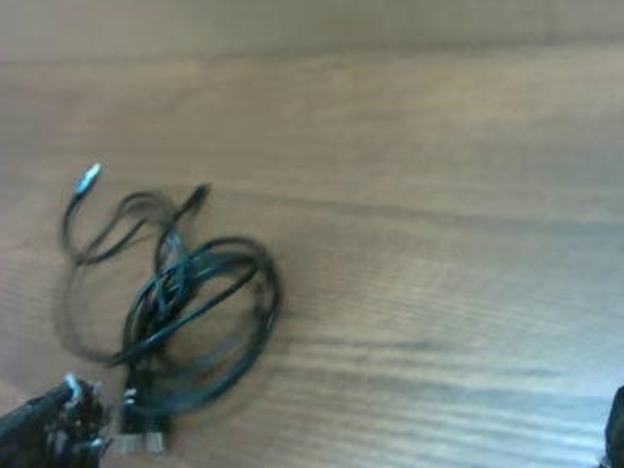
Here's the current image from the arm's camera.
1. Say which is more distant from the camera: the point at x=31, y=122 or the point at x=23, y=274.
The point at x=31, y=122.
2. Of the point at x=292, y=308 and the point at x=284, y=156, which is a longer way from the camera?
The point at x=284, y=156.
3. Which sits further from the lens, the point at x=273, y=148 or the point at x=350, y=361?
The point at x=273, y=148.
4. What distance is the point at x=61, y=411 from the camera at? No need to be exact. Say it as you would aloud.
Eight centimetres.
